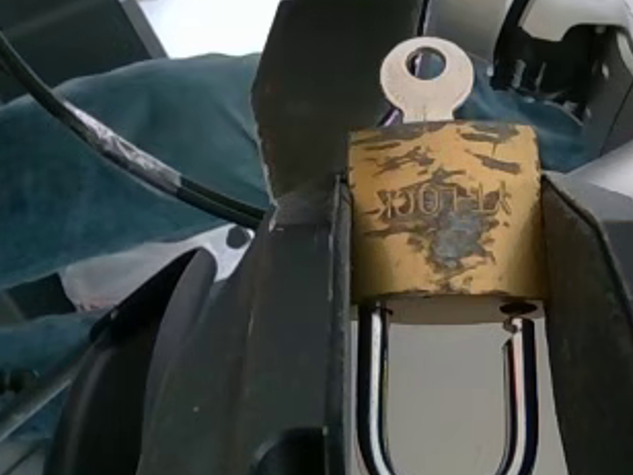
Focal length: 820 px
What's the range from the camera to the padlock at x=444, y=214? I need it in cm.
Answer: 9.0 cm, roughly.
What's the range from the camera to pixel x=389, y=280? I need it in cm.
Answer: 8.9 cm, roughly.
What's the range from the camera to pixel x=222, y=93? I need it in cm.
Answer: 80.4 cm, roughly.
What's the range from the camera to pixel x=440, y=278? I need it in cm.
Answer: 8.7 cm, roughly.
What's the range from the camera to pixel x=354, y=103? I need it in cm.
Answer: 13.6 cm, roughly.
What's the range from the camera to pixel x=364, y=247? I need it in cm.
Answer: 9.2 cm, roughly.
